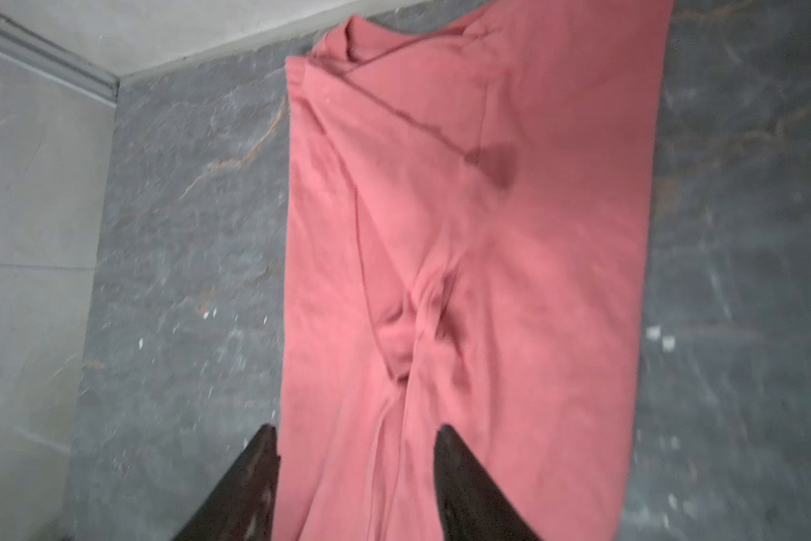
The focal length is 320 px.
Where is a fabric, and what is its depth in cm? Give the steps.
Position in the image: (471, 161)
Edge pixels: (286, 250), (645, 260)
Size in the image = √((645 − 286)² + (260 − 250)²) = 359 px
Physical size ≈ 25.2 cm
Distance from the camera = focal length × physical size ÷ size in the image = 320 × 25.2 ÷ 359 = 22.5 cm
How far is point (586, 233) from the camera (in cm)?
18.7
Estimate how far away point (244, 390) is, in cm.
30.9
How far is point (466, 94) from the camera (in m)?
0.227
